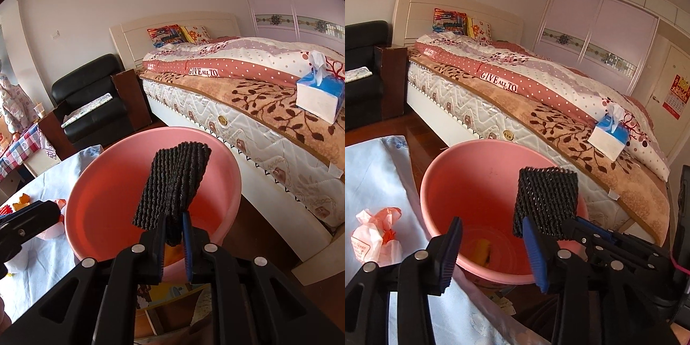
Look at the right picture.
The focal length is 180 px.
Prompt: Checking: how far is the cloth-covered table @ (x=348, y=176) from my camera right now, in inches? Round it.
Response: 7 in

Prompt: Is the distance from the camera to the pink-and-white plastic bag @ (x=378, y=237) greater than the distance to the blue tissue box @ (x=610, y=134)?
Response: no

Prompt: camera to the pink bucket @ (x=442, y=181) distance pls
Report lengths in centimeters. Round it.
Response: 24 cm

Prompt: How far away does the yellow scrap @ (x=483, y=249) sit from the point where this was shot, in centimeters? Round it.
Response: 34 cm

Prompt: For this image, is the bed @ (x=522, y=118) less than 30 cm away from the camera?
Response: no

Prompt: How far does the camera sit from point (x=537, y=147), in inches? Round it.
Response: 22 in

